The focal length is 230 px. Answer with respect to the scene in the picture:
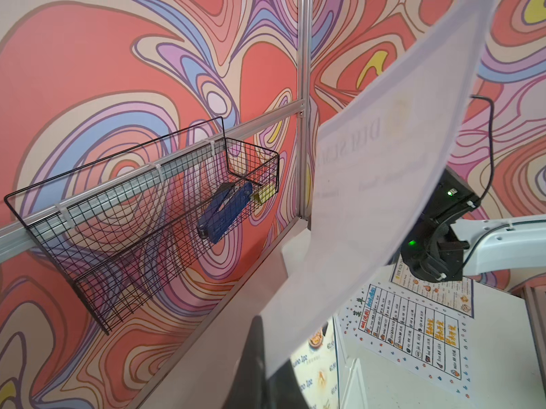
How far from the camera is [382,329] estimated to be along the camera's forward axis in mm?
620

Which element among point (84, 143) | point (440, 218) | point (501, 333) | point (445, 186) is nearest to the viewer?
point (445, 186)

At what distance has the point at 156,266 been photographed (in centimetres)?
51.0

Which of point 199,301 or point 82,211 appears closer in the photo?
point 82,211

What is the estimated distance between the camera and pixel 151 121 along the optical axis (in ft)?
1.38

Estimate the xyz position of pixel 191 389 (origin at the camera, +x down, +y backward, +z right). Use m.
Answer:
(0.401, -0.526, -0.191)

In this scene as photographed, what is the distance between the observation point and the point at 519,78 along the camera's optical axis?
1.725 ft

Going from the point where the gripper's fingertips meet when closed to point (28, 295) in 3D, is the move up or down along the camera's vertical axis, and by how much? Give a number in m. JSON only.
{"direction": "down", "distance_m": 0.080}

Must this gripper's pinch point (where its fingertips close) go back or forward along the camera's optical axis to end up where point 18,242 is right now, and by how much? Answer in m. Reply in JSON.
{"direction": "forward", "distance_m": 0.175}

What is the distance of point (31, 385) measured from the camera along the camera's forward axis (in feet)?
1.17

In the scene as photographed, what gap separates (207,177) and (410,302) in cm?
65.4

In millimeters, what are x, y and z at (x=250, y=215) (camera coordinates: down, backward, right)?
(34, -764, -76)

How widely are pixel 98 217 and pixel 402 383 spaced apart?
699 mm

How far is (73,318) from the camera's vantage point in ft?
1.28

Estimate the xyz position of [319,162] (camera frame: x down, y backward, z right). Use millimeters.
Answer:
(-20, -115, 23)

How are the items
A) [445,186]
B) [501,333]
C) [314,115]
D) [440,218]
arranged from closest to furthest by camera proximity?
[445,186] < [440,218] < [501,333] < [314,115]

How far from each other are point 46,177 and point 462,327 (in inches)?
36.75

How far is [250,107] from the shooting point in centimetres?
63.6

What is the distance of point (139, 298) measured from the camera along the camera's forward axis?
49.1 cm

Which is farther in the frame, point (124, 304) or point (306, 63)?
point (306, 63)

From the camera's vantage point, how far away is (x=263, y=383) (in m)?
0.07

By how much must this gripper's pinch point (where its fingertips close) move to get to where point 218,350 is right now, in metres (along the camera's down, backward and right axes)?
(0.306, -0.496, -0.137)

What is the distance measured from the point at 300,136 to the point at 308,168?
13.0 centimetres

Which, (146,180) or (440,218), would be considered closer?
(440,218)

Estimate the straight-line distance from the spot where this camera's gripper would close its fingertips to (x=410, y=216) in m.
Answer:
0.07

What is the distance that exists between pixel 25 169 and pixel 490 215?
3.354 feet

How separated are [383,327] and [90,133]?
2.499 feet
